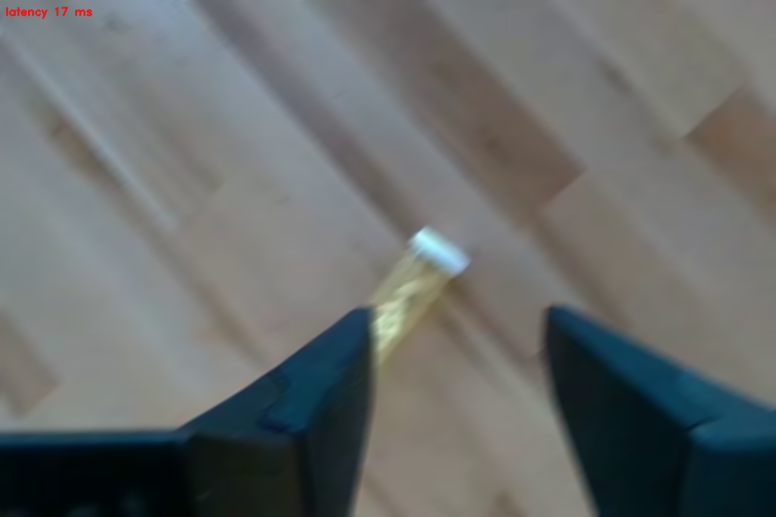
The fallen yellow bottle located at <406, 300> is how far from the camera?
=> 9.5 in
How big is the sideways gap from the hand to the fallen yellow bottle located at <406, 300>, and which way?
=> 0.7 in to the left
